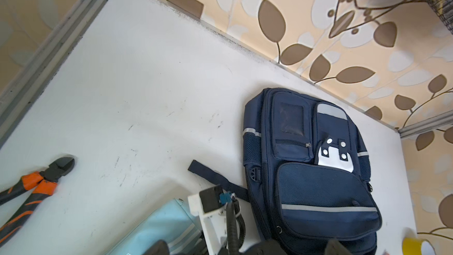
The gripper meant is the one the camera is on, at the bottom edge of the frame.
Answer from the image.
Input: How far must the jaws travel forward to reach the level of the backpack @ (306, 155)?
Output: About 32.4 centimeters, forward only.
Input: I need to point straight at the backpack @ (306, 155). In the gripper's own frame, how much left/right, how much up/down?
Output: You'd move 14.8 centimeters right and 12.0 centimeters down.
